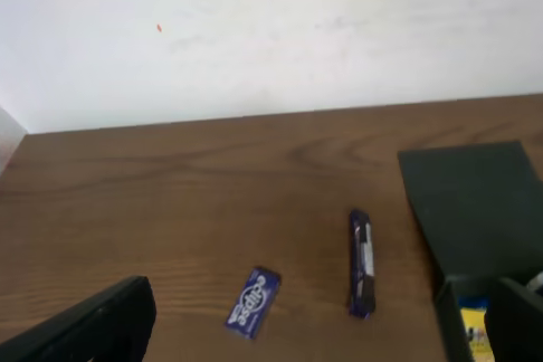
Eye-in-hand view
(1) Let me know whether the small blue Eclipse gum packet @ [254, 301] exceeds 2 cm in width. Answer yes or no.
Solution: Yes.
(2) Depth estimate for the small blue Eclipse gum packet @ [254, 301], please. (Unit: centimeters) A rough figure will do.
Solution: 44 cm.
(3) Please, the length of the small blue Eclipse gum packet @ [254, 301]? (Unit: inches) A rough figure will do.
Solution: 3 in.
